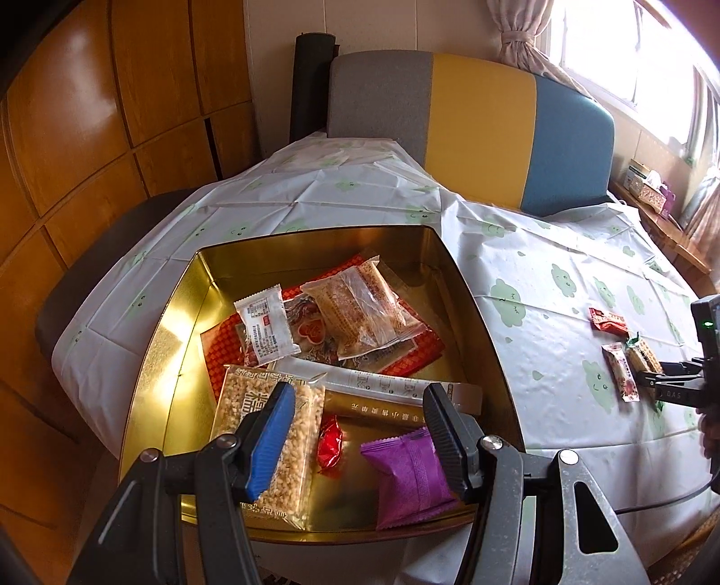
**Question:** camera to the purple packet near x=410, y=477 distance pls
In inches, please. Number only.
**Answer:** 5.6

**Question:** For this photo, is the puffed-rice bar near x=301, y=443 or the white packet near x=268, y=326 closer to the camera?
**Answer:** puffed-rice bar

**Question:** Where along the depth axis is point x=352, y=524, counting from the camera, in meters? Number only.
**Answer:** 0.150

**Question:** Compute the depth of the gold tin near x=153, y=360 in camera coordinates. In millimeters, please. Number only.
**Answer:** 191

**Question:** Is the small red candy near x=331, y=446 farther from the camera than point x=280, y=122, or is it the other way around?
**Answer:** point x=280, y=122

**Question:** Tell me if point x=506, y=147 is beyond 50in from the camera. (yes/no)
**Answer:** no

